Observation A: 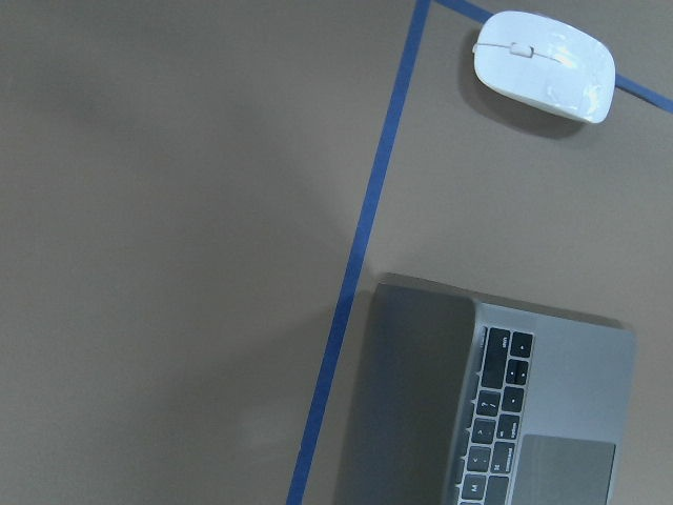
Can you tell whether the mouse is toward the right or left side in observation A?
right
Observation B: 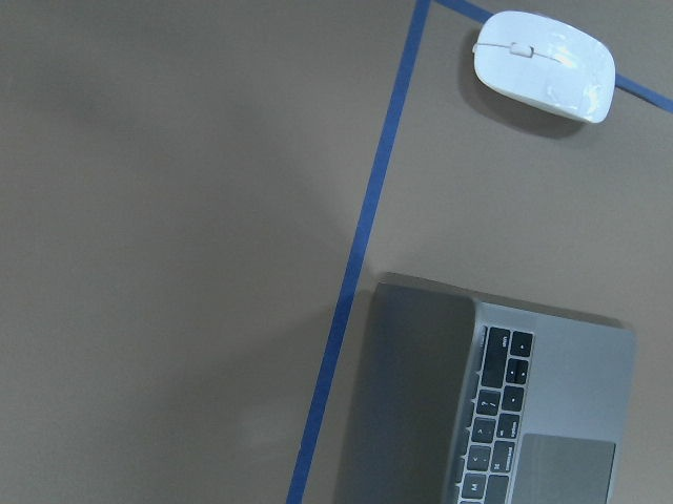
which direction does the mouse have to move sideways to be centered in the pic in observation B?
left
